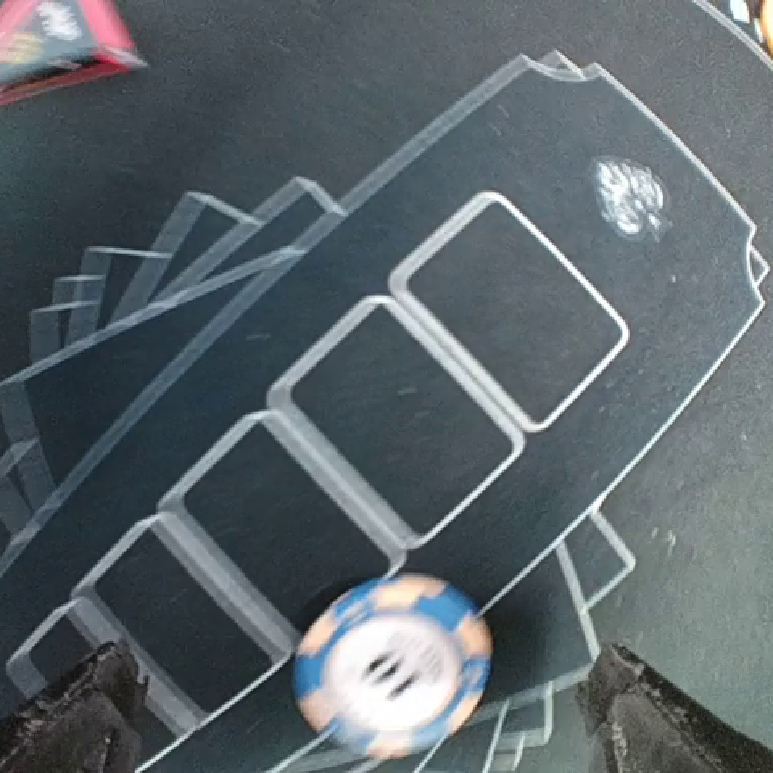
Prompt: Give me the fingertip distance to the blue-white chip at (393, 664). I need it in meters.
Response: 0.014 metres.

